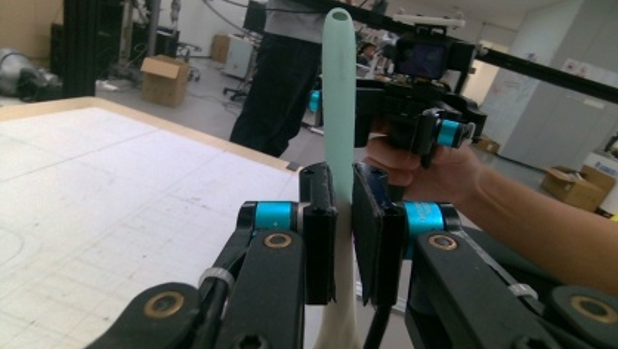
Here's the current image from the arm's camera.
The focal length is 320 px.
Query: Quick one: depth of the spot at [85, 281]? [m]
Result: around 0.244 m
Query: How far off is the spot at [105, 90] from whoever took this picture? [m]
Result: around 2.682 m
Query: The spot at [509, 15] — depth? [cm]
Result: around 550.3 cm
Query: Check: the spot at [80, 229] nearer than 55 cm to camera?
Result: yes
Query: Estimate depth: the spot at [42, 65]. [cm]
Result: around 262.2 cm
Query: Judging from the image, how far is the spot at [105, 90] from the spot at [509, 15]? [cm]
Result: around 623.2 cm
